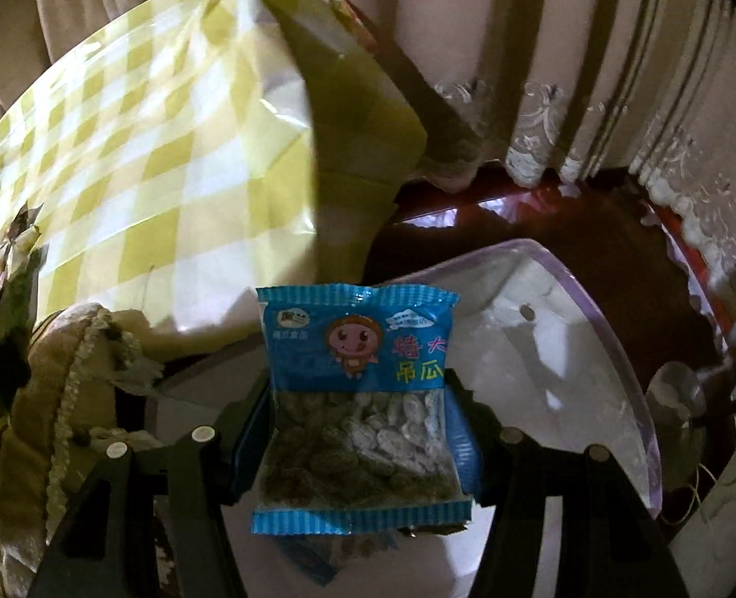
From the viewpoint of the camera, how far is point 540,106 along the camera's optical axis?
0.612m

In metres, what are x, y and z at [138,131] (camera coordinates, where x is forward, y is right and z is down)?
(0.267, -0.277, -0.203)

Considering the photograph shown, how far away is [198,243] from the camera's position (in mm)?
184

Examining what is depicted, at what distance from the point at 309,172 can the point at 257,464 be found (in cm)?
15.9

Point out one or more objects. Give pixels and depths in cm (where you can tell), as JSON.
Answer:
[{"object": "dark red floor", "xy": [508, 221], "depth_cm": 102.6}, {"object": "beige fringed cushion", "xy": [73, 385]}]

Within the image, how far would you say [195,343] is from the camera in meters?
0.165

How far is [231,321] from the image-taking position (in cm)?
16.4

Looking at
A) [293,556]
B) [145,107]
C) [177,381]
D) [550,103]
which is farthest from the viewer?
[550,103]

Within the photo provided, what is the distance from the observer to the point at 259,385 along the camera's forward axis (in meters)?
0.097

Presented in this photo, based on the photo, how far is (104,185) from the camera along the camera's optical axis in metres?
0.231

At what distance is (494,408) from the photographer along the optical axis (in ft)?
0.857

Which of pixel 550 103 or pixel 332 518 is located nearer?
pixel 332 518

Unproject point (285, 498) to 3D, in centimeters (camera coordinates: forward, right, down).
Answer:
(8.0, -2.5, 6.1)

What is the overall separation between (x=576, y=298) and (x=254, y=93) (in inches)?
10.75

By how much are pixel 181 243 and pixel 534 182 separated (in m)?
0.976

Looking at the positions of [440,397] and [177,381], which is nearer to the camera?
[440,397]

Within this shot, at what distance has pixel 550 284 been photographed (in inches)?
8.16

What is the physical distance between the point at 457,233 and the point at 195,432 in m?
1.037
